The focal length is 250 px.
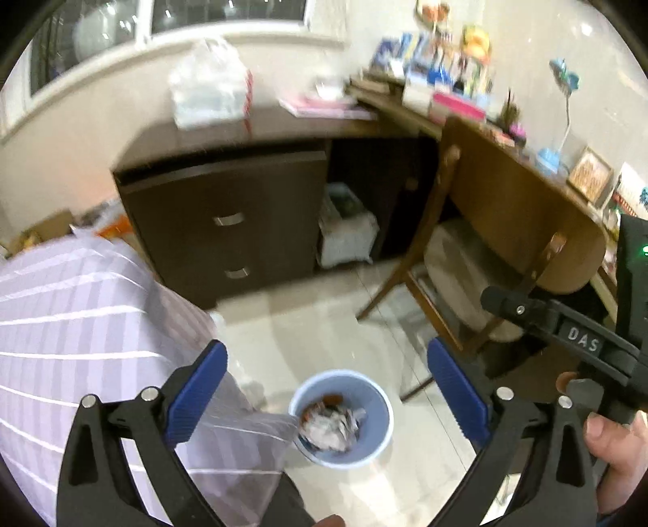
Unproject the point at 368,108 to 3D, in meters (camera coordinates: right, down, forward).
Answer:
(0.168, -0.640, 0.820)

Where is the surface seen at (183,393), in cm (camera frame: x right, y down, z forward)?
(-4.9, 4.2, 6.8)

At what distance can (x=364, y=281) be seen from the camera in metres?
1.110

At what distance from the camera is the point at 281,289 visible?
1.023 m

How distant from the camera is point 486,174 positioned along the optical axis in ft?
1.175

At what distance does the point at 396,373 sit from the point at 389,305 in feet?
1.002

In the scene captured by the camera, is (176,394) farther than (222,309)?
No

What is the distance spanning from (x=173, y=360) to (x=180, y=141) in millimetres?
600

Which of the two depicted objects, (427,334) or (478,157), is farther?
(427,334)

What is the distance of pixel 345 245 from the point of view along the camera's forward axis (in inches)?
39.08

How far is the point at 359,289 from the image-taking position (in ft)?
3.537

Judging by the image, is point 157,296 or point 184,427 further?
point 157,296

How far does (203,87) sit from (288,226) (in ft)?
1.701

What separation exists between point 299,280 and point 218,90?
0.799 metres

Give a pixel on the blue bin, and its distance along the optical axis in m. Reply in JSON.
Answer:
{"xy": [378, 442], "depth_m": 0.498}

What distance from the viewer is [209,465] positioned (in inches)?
3.70

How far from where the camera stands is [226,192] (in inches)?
22.92

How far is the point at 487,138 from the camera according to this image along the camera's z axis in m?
0.321
